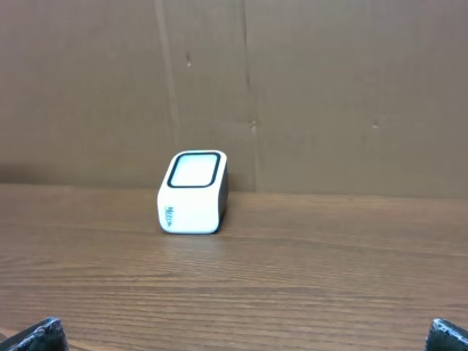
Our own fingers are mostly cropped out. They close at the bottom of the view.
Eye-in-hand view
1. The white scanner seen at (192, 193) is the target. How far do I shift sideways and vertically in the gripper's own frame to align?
It's 7.3 cm to the left and 12.9 cm down.
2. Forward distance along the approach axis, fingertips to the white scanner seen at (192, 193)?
Looks like 40.2 cm.
